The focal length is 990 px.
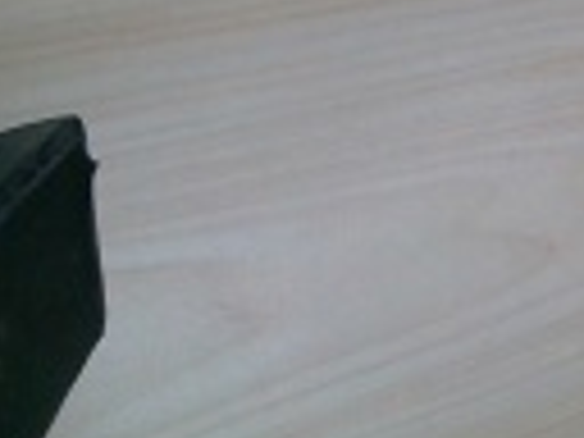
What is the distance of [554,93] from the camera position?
0.278 meters

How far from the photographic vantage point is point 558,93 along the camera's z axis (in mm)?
278

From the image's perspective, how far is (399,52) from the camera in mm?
277

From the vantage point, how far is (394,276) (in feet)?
0.850

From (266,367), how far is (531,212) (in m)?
0.082

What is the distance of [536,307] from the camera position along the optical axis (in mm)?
260

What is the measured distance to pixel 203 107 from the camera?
0.267m

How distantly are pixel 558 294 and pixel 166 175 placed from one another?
0.108 m

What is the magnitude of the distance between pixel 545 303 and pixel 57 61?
0.143m

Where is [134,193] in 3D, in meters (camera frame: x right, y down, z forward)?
(-0.039, -0.007, 0.259)

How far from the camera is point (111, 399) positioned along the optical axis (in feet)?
0.804

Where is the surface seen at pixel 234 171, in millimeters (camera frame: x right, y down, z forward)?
(-14, -13, 263)

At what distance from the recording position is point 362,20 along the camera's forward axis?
27.9cm

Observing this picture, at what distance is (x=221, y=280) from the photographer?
0.837ft

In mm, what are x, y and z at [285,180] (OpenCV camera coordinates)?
(-1, -11, 264)

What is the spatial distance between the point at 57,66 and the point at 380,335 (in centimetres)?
11.0

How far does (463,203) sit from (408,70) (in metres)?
0.041
